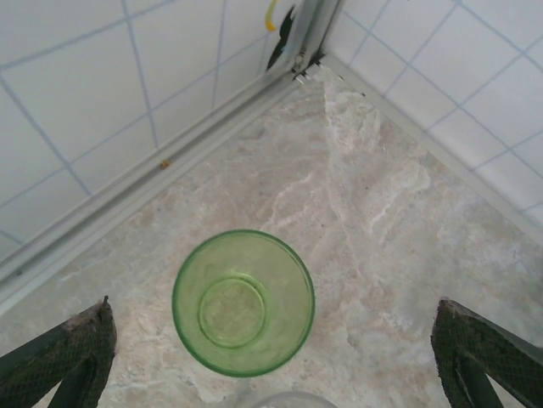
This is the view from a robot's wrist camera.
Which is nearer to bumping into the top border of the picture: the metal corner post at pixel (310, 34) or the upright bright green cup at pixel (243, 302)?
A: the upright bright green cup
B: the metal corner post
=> B
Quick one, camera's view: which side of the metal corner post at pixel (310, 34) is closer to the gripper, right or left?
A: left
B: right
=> A
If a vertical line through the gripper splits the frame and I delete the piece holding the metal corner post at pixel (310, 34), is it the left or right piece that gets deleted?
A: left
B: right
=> B
